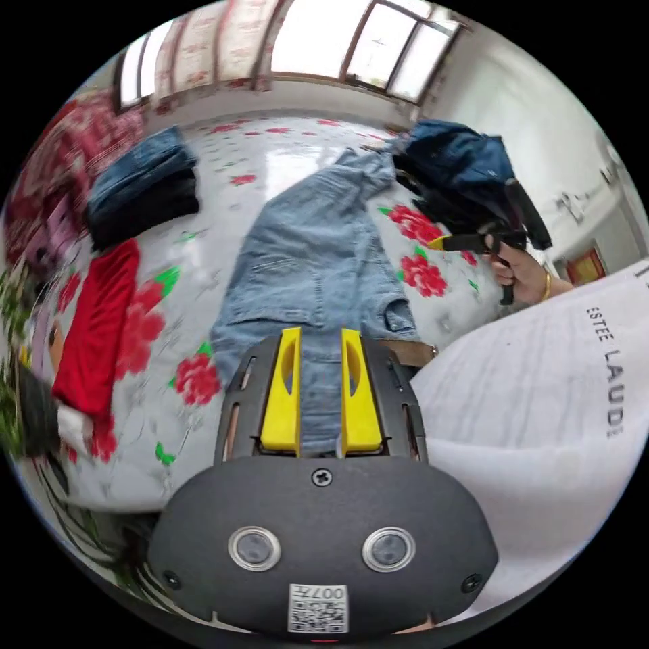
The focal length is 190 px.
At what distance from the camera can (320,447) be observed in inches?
8.70

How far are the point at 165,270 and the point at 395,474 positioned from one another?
0.494m

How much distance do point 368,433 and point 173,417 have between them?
0.323 m

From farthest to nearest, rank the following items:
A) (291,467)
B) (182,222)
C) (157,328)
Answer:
(182,222)
(157,328)
(291,467)

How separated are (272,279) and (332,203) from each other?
262mm

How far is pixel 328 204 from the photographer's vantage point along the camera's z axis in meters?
0.411

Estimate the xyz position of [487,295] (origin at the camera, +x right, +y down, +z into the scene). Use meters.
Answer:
(0.519, -0.114, 0.477)

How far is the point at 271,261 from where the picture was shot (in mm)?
344

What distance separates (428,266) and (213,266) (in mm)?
521

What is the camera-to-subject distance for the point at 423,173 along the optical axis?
20.28 inches

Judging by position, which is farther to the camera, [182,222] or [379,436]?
[182,222]

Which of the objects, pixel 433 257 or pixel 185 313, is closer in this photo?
pixel 185 313

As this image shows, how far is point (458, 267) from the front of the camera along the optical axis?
19.08 inches

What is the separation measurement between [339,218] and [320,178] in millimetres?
150

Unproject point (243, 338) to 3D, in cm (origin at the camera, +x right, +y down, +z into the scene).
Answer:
(-13.5, 1.3, 29.3)

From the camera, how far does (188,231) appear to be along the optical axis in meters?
0.360

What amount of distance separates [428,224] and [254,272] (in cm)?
58.2

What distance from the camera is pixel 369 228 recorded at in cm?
42.7

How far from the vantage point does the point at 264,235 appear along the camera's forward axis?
35.2 cm

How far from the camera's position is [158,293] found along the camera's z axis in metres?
0.295

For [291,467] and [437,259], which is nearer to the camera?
[291,467]

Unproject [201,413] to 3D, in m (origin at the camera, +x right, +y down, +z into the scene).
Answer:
(-0.194, 0.128, 0.241)

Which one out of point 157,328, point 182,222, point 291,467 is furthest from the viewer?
point 182,222
